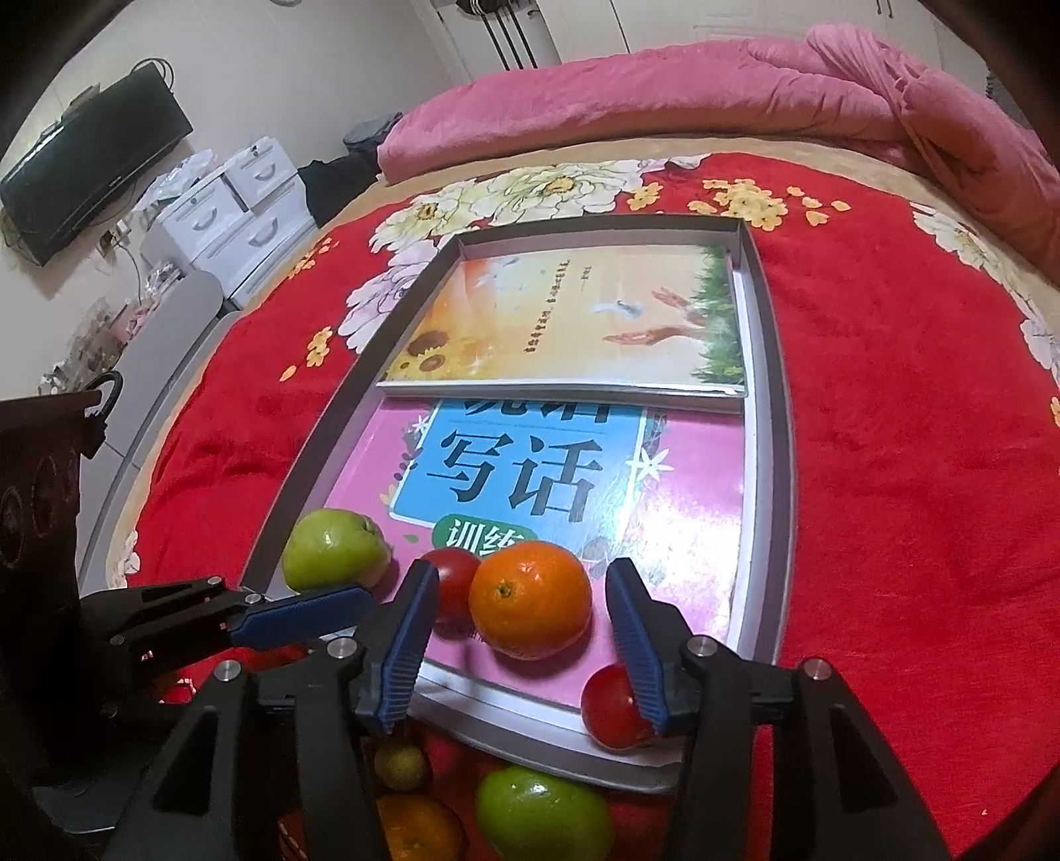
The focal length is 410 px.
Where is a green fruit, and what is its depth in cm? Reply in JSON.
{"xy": [521, 799], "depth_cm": 9.4}
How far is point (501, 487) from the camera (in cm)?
18.6
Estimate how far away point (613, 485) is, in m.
0.170
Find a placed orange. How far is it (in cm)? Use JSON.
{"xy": [531, 593], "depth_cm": 11.7}
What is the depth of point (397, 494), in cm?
20.3
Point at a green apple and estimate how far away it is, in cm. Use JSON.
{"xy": [332, 548], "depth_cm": 15.3}
